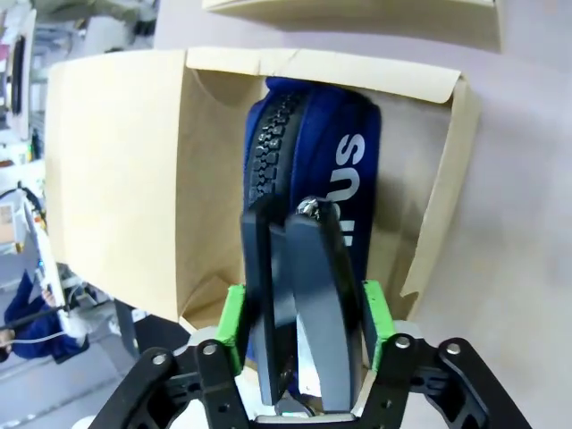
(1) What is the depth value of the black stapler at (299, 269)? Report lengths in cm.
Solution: 11.9 cm.
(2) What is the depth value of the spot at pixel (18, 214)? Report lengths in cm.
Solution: 196.9 cm.
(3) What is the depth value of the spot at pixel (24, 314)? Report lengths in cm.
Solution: 165.5 cm.
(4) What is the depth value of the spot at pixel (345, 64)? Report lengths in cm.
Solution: 14.1 cm.
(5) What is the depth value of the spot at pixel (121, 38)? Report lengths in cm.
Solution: 189.4 cm.
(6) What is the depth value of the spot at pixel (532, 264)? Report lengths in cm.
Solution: 17.4 cm.
